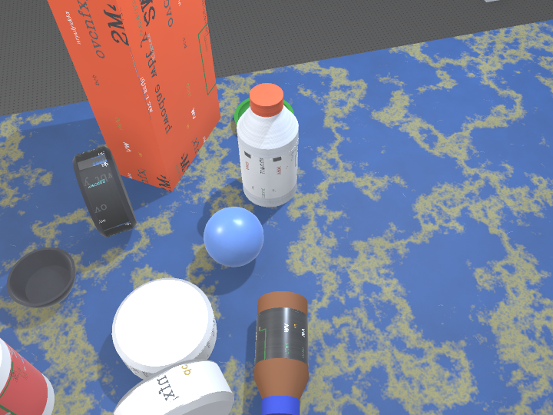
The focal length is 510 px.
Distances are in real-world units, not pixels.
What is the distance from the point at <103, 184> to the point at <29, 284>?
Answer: 4.9 in
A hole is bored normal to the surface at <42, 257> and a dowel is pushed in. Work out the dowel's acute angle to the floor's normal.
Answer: 69 deg
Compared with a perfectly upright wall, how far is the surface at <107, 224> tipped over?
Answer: 5 deg
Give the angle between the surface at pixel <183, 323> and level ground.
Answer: 0 deg
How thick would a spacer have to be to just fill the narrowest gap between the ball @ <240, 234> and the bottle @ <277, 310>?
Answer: 1.6 in
